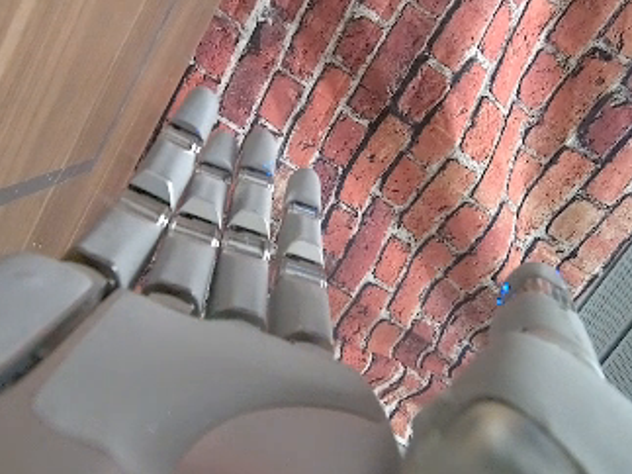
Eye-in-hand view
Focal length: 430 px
Query: What's the depth to the spot at pixel (71, 202) (millimetres)? No need to be exact.
Result: The depth at the spot at pixel (71, 202) is 484 millimetres.
Query: Which has the lower depth value, the spot at pixel (587, 237) or the spot at pixel (517, 16)?
Result: The nearer to the camera, of the spot at pixel (587, 237) and the spot at pixel (517, 16), is the spot at pixel (517, 16).
Query: What's the range from the camera to the spot at pixel (40, 63) (millimetres)? No need to be exact.
Result: The range from the camera to the spot at pixel (40, 63) is 259 millimetres.
Query: Report the depth value at the spot at pixel (413, 6). Answer in millimetres. No need to be exact.
Result: In this image, the depth of the spot at pixel (413, 6) is roughly 706 millimetres.
Query: Guess how far the spot at pixel (8, 106) is from the lens. Answer in millimetres. No need to be exact.
Result: The spot at pixel (8, 106) appears at a camera distance of 251 millimetres.
Query: 97 millimetres — is the spot at pixel (36, 14) closer than that to the camera?
Result: No
